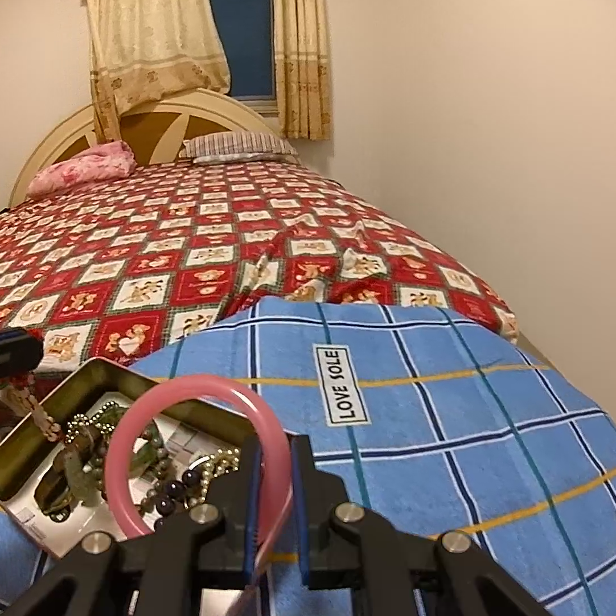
Would pulling the red patterned cover at (122, 268) to the right bring it closer to the centre of the photo?

Yes

Which way should the wrist camera pan, right or left, to bring the blue plaid cloth at (479, 440) to the middle of the image?

Right

If the camera had to dodge the red patterned cover at (122, 268), which way should it dodge, right or left?

Right

